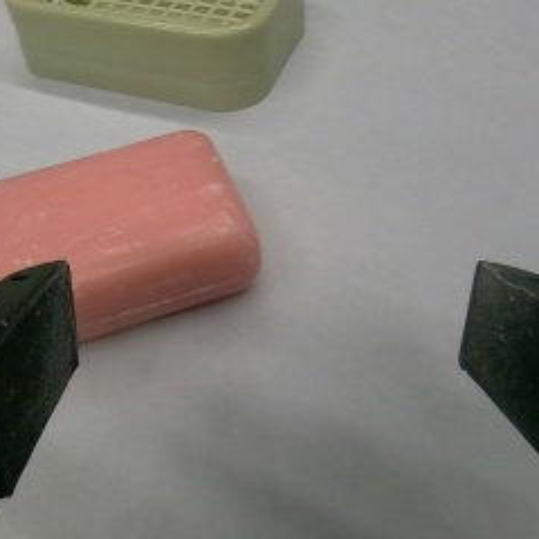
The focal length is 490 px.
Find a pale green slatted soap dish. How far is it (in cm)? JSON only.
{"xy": [194, 52], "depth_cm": 18.7}
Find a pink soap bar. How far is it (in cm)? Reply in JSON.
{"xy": [135, 212], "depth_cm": 13.5}
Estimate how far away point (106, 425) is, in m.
0.13
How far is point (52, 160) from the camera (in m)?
0.19
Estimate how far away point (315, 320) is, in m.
0.14
